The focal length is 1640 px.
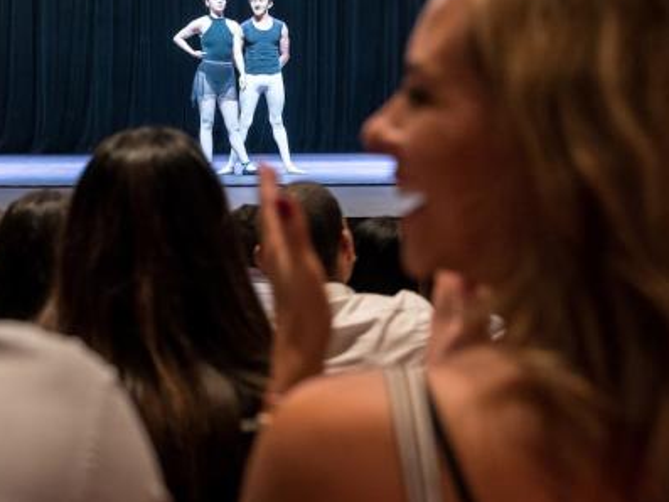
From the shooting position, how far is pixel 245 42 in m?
10.5

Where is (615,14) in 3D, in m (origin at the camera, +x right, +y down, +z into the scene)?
(0.16, -0.13, 0.94)

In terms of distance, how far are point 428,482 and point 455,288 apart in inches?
15.3

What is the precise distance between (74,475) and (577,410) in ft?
0.90

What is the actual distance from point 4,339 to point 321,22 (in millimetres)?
11854

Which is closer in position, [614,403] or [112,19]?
[614,403]

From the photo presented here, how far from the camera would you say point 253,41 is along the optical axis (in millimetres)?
10272

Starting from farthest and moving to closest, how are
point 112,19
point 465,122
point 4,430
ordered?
1. point 112,19
2. point 465,122
3. point 4,430

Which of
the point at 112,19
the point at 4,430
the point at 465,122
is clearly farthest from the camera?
the point at 112,19

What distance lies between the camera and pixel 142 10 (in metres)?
12.2

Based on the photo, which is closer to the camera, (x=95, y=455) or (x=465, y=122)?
(x=95, y=455)

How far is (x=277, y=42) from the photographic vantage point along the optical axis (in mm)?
10311

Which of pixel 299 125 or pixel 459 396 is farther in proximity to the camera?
pixel 299 125

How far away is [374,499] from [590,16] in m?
0.30

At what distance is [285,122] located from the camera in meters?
12.5

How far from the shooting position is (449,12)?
3.27 ft

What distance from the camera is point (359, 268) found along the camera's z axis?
3732mm

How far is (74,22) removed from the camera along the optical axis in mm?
12135

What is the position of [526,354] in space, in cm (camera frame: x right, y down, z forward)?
(10, 6, 92)

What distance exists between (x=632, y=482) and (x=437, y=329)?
1.29ft

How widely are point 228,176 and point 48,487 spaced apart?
9315 mm

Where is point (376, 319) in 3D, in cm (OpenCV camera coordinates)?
(6, 10, 246)

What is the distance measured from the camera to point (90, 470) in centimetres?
83
